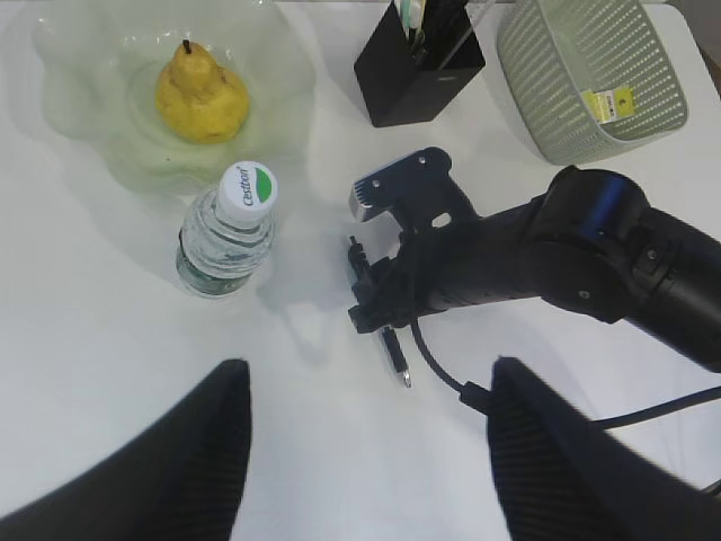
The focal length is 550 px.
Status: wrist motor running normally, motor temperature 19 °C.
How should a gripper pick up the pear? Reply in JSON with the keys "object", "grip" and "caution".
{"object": "pear", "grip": "close gently around its wide lower part", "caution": "avoid squeezing hard or pulling on the stem"}
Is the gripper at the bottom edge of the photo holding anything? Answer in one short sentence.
No, its two dark fingers are apart with nothing between them.
Tell me which of the pale green plate seen at column 85, row 123 and the basket seen at column 563, row 68 sits nearer to the lens.
The pale green plate is closer.
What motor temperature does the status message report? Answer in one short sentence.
The motor temperature is reported as 19 °C.
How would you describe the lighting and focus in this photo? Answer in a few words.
Bright and mostly sharp, with blurred gripper fingers.
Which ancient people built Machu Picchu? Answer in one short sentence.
Machu Picchu was built by the Inca.
Could you estimate how far the yellow pear seen at column 201, row 96 is from the camera, in inches?
It's about 17.3 inches away.
Check if the black pen holder seen at column 417, row 73 is closer to camera than the yellow waste paper seen at column 614, row 103. Answer yes or no.
yes
